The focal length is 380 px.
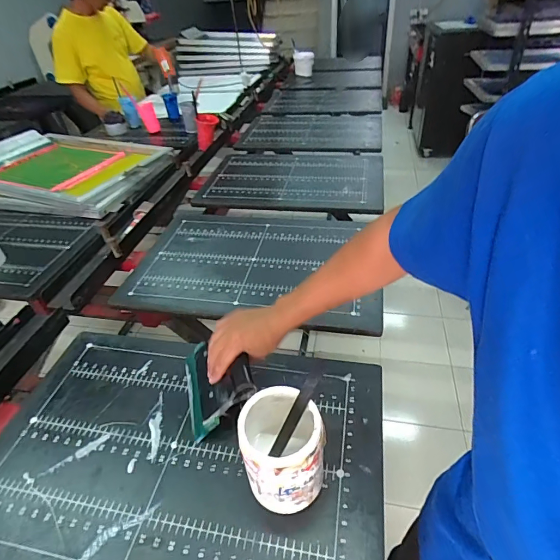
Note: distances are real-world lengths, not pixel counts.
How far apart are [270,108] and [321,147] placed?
0.765 metres

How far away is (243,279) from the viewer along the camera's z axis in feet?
2.944

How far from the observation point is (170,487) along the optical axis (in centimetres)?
52.9

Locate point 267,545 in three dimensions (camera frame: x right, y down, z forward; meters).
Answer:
(-0.016, 0.329, 0.467)

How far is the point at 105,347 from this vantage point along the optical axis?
0.747m

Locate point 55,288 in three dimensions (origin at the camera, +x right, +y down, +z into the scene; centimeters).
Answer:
(-57.7, 2.3, 96.6)

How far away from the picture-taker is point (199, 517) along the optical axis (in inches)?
19.56

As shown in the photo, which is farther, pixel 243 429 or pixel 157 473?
pixel 157 473

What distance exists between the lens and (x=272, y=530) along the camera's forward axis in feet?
1.570

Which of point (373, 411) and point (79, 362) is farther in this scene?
point (79, 362)

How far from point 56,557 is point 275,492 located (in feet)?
0.960

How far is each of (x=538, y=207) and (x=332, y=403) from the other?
46.1 centimetres

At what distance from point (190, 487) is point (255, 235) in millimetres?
673

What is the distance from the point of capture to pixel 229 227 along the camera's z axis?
43.40 inches

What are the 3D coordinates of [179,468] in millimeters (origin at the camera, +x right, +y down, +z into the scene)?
(-147, 276, 550)

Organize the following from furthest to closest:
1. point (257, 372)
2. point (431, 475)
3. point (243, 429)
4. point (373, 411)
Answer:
1. point (431, 475)
2. point (257, 372)
3. point (373, 411)
4. point (243, 429)

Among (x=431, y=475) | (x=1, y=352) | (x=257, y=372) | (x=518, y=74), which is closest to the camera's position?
(x=257, y=372)

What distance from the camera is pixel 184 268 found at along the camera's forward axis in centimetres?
95.2

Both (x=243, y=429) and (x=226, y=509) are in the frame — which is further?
(x=226, y=509)

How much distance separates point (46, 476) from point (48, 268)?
23.56 inches

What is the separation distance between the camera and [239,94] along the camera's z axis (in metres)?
2.357

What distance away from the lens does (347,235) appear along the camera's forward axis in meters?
1.020

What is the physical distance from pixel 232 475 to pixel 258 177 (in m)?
1.050
